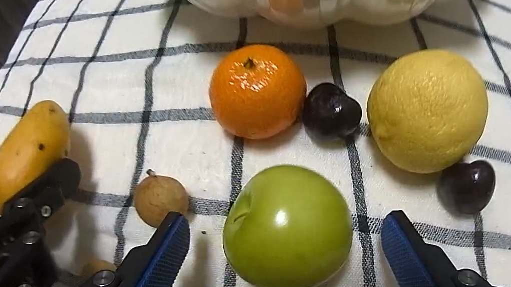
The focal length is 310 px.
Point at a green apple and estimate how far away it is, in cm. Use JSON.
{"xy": [288, 228], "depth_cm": 9.2}
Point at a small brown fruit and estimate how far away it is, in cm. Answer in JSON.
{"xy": [160, 200], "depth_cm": 12.5}
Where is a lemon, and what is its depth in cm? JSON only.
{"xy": [428, 110], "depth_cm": 11.0}
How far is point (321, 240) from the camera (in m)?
0.093
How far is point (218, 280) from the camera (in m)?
0.125
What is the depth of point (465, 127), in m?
0.109
